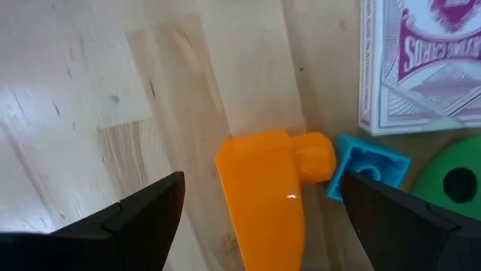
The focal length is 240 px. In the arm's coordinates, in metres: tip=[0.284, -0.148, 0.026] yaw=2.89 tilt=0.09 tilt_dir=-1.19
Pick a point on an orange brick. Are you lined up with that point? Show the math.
Orange brick: pixel (263, 196)
Where the gripper would land: (264, 173)
Error right in the image: about -0.001 m
Error up in the image: about -0.012 m
Image right, in the arm's axes = (cos(yaw), sin(yaw)) = (cos(2.89), sin(2.89)) = (-0.969, 0.249)
Image up, in the arm's axes = (-sin(yaw), cos(yaw)) = (-0.249, -0.969)
Move = error right * image right + error up * image up = -0.001 * (-0.969, 0.249) + (-0.012) * (-0.249, -0.969) = (0.004, 0.011) m
Target = tip + move = (0.284, -0.148) + (0.004, 0.011) = (0.288, -0.137) m
Length of the move = sqrt(0.004^2 + 0.011^2) = 0.012 m
Lined up (within 0.02 m)? 0.012 < 0.02, so yes
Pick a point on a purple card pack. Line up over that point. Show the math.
Purple card pack: pixel (421, 68)
Where the gripper would land: (264, 173)
Error right in the image: about 0.071 m
Error up in the image: about 0.048 m
Image right, in the arm's axes = (cos(yaw), sin(yaw)) = (cos(2.89), sin(2.89)) = (-0.969, 0.249)
Image up, in the arm's axes = (-sin(yaw), cos(yaw)) = (-0.249, -0.969)
Move = error right * image right + error up * image up = 0.071 * (-0.969, 0.249) + 0.048 * (-0.249, -0.969) = (-0.081, -0.029) m
Target = tip + move = (0.284, -0.148) + (-0.081, -0.029) = (0.203, -0.177) m
Length of the move = sqrt((-0.081)^2 + (-0.029)^2) = 0.086 m
Lined up before the move (within 0.02 m)? 0.086 >= 0.02, so no
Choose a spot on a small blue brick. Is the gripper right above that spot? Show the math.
Small blue brick: pixel (368, 169)
Where the gripper would land: (264, 173)
Error right in the image: about 0.053 m
Error up in the image: about -0.002 m
Image right, in the arm's axes = (cos(yaw), sin(yaw)) = (cos(2.89), sin(2.89)) = (-0.969, 0.249)
Image up, in the arm's axes = (-sin(yaw), cos(yaw)) = (-0.249, -0.969)
Move = error right * image right + error up * image up = 0.053 * (-0.969, 0.249) + (-0.002) * (-0.249, -0.969) = (-0.051, 0.015) m
Target = tip + move = (0.284, -0.148) + (-0.051, 0.015) = (0.233, -0.133) m
Length of the move = sqrt((-0.051)^2 + 0.015^2) = 0.053 m
Lined up (within 0.02 m)? 0.053 >= 0.02, so no
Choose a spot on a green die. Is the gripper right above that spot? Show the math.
Green die: pixel (455, 181)
Where the gripper would land: (264, 173)
Error right in the image: about 0.093 m
Error up in the image: about -0.005 m
Image right, in the arm's axes = (cos(yaw), sin(yaw)) = (cos(2.89), sin(2.89)) = (-0.969, 0.249)
Image up, in the arm's axes = (-sin(yaw), cos(yaw)) = (-0.249, -0.969)
Move = error right * image right + error up * image up = 0.093 * (-0.969, 0.249) + (-0.005) * (-0.249, -0.969) = (-0.089, 0.028) m
Target = tip + move = (0.284, -0.148) + (-0.089, 0.028) = (0.195, -0.120) m
Length of the move = sqrt((-0.089)^2 + 0.028^2) = 0.093 m
Lined up (within 0.02 m)? 0.093 >= 0.02, so no
